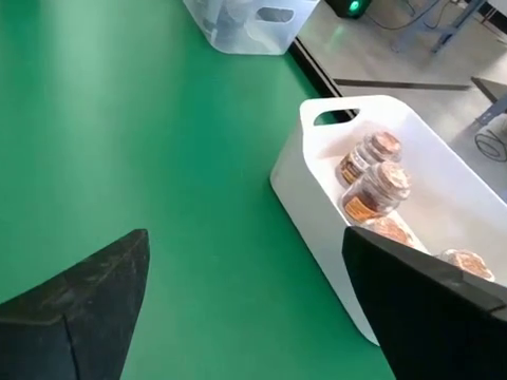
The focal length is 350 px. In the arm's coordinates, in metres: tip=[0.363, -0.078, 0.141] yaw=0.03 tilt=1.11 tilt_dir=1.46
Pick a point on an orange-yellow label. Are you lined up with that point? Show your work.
Orange-yellow label: pixel (360, 209)
Where the gripper would land if it went straight down: (165, 368)
Gap right in the image ≈ 0.161 m
Gap up in the image ≈ 0.136 m
Image right, in the arm's axes = (cos(yaw), sin(yaw)) = (cos(0.03), sin(0.03)) = (1.000, 0.030)
Image up, in the arm's axes = (-sin(yaw), cos(yaw)) = (-0.030, 1.000)
Move = gap right · image right + gap up · image up = 0.161 · (1.000, 0.030) + 0.136 · (-0.030, 1.000) = (0.157, 0.141) m
Goal = tip + move = (0.363, -0.078) + (0.157, 0.141) = (0.520, 0.063) m
Length of the move = √(0.157² + 0.141²) = 0.211 m
Lined up (within 0.02 m)? 0.211 ≥ 0.02, so no
